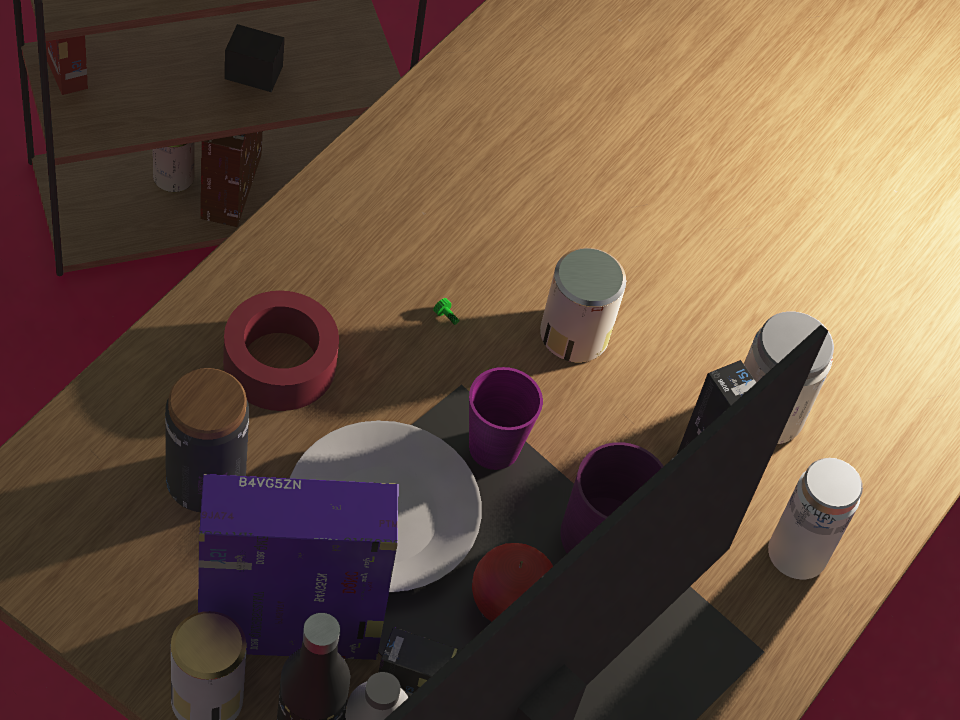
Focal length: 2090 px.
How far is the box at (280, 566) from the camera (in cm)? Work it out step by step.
Physical size ≈ 16.8 cm
Edges: (199, 563), (392, 572)
Size in pixels = sqrt((392 - 199)^2 + (572 - 563)^2) = 193 px
Depth = focal length * physical size / size in pixels = 2090 * 16.8 / 193 = 181.9 cm
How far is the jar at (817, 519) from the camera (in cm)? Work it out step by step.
Physical size ≈ 5.8 cm
Edges: (787, 504), (843, 532)
Size in pixels = sqrt((843 - 787)^2 + (532 - 504)^2) = 63 px
Depth = focal length * physical size / size in pixels = 2090 * 5.8 / 63 = 192.4 cm
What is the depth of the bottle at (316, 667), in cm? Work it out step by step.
Physical size ≈ 5.7 cm
Edges: (284, 664), (349, 671)
Size in pixels = sqrt((349 - 284)^2 + (671 - 664)^2) = 65 px
Depth = focal length * physical size / size in pixels = 2090 * 5.7 / 65 = 183.3 cm
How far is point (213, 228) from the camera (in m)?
3.339
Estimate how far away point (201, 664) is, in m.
1.825
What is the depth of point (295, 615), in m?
1.900
